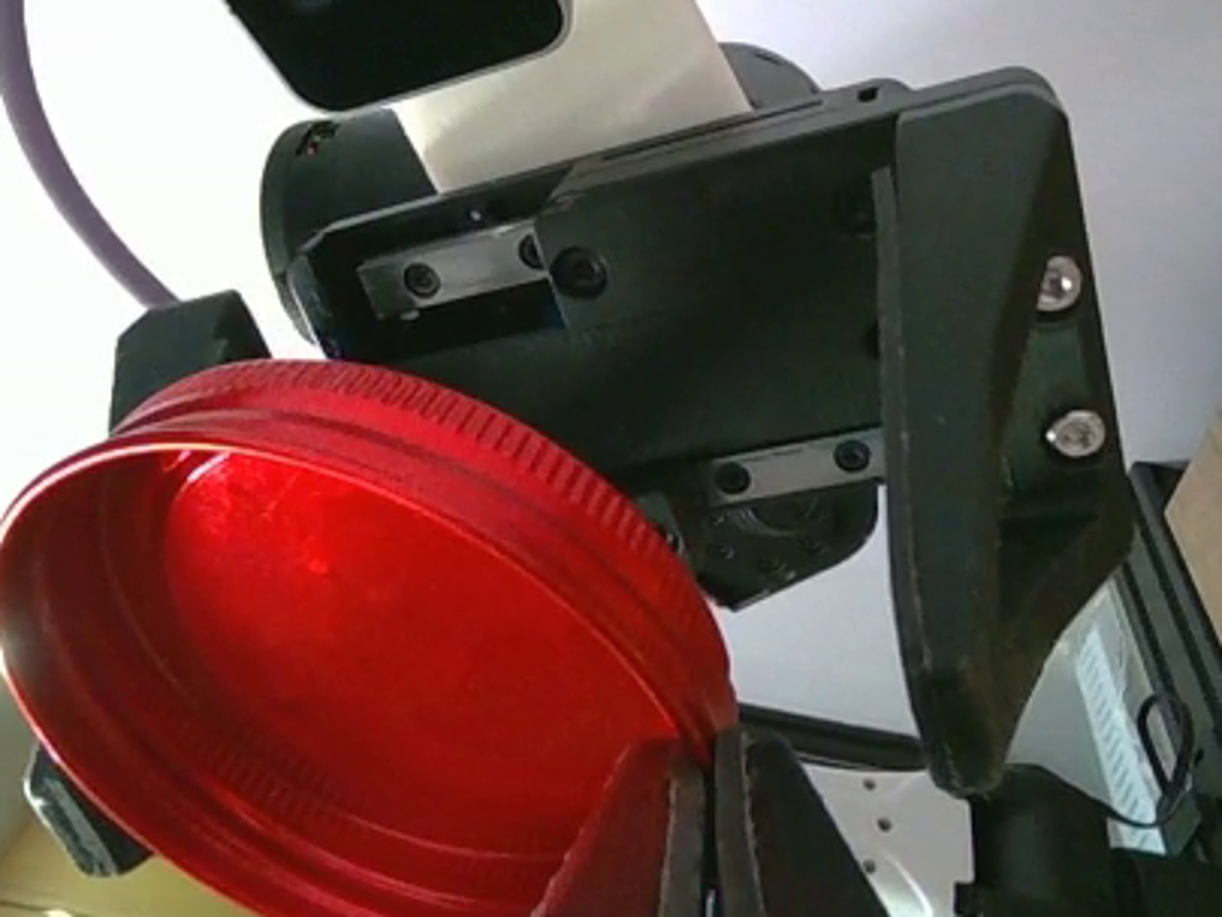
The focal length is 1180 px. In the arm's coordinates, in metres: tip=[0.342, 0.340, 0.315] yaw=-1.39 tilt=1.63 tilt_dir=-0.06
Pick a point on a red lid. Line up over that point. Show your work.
Red lid: pixel (327, 625)
Where the gripper would land: right of the image
Offset right in the image ≈ -0.003 m
Offset up in the image ≈ 0.019 m
Image right, in the arm's axes = (cos(yaw), sin(yaw)) = (cos(-1.39), sin(-1.39)) = (0.180, -0.984)
Image up, in the arm's axes = (-sin(yaw), cos(yaw)) = (0.984, 0.180)
Move = offset right × image right + offset up × image up = -0.003 × (0.180, -0.984) + 0.019 × (0.984, 0.180) = (0.018, 0.006) m
New position = tip + move = (0.342, 0.340) + (0.018, 0.006) = (0.360, 0.346) m
Distance to move = √(0.018² + 0.006²) = 0.019 m
Lined up to begin with (within 0.02 m)? 0.019 < 0.02, so yes
